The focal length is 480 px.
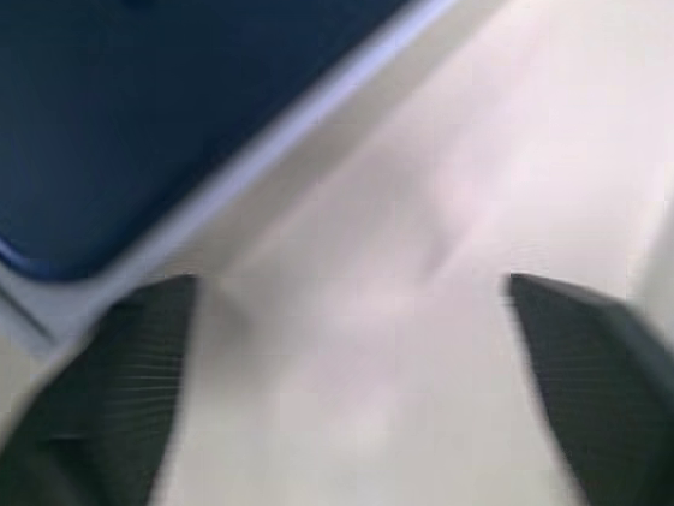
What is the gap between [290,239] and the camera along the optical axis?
0.12m

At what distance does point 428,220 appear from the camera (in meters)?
0.13

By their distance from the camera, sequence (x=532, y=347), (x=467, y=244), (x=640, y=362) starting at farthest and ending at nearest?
(x=467, y=244) → (x=532, y=347) → (x=640, y=362)

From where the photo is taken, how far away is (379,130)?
127 mm

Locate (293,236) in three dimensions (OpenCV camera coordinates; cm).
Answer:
(-1.1, -0.4, 11.6)

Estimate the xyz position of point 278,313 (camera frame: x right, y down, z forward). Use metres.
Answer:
(-0.014, 0.014, 0.112)

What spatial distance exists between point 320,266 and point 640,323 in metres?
0.07

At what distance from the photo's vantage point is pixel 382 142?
127 mm

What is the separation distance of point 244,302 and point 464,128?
0.08 m

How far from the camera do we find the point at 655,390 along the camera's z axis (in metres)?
0.06

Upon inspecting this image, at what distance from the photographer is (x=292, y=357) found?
111 millimetres

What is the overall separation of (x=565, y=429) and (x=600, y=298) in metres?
0.02

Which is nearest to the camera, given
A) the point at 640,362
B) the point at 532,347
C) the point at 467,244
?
the point at 640,362

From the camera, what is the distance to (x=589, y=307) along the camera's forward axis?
7.6 centimetres

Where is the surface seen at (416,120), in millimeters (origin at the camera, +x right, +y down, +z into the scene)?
(22, -36, 132)

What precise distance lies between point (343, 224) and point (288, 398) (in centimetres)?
4.5

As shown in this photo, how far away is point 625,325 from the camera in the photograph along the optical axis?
0.236ft

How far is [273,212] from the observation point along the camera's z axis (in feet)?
0.37

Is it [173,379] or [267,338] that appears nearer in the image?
[173,379]

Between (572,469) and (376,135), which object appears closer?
(572,469)

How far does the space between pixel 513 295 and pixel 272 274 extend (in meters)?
0.05

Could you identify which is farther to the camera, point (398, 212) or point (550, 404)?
point (398, 212)

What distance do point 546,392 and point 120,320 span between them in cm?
7.4
